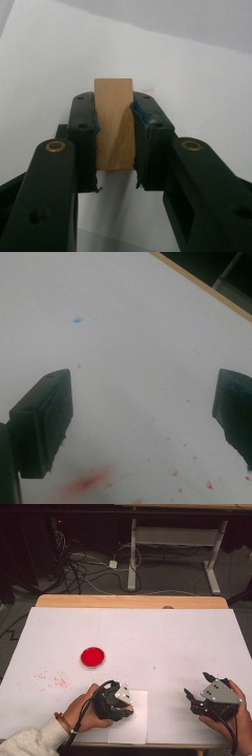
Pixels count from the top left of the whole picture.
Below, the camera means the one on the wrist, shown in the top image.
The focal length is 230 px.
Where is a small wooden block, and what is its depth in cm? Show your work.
Position in the image: (114, 124)
Edge pixels: (113, 79), (116, 170)
Apparent size = √((116 - 113)² + (170 - 79)²) = 91 px
Real size ≈ 3.9 cm
Distance = focal length · real size / apparent size = 230 · 3.9 / 91 = 9.9 cm
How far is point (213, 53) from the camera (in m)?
0.12
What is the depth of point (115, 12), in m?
0.12
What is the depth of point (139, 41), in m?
0.12
